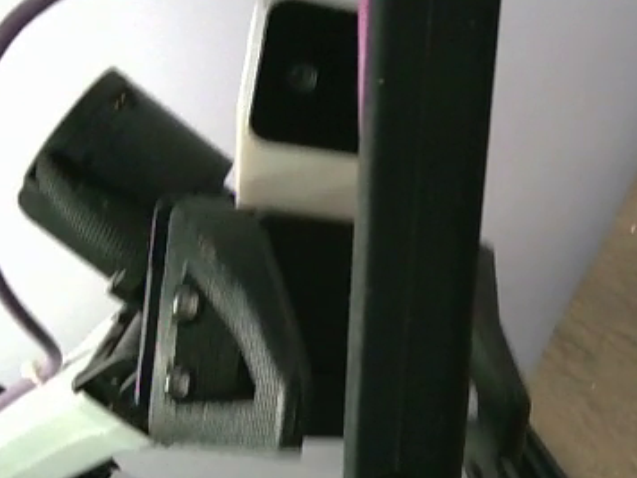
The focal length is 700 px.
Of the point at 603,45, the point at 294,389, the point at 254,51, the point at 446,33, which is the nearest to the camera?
the point at 446,33

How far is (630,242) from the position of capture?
605mm

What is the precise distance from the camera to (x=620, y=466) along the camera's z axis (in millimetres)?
466

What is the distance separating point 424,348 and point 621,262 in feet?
1.980

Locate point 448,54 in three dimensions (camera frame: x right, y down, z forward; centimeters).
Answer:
(1.2, -1.6, 6.3)

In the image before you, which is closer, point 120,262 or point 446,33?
point 446,33

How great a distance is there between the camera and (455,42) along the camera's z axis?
0.062 metres

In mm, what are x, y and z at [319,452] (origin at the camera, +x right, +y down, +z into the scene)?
(1, 248, 801)

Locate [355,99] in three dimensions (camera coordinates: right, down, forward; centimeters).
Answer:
(1.1, -3.9, 19.8)

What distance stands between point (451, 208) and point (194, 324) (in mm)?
132

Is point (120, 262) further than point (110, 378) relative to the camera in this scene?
No

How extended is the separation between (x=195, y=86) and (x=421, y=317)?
682 millimetres

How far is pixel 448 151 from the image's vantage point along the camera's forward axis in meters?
0.064

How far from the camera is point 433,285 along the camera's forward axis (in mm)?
65

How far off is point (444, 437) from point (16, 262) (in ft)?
2.461

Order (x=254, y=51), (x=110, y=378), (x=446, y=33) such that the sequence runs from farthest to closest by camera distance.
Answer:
(x=110, y=378)
(x=254, y=51)
(x=446, y=33)

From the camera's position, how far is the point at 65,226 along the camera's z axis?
0.933 feet

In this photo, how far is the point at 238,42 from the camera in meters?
0.709

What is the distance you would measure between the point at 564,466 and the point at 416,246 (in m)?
0.544

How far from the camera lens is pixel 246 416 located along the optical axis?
15.0 cm

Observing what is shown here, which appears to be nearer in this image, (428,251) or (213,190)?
(428,251)

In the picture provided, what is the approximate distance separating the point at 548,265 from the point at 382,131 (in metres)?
0.723

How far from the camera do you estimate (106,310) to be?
2.470ft
